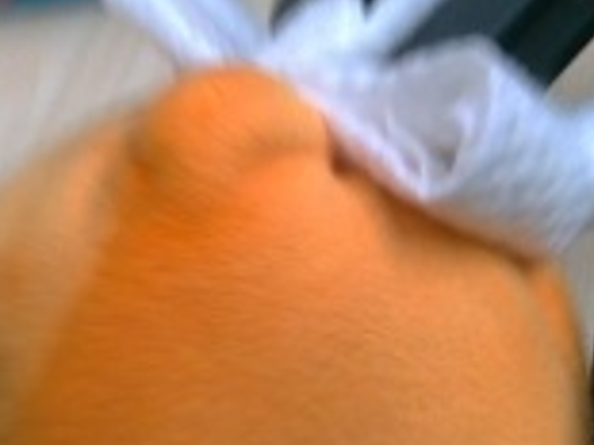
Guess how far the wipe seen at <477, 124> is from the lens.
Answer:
3.7 in.
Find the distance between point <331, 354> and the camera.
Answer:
3.7 in.
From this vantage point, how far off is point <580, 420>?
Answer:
3.8 in.
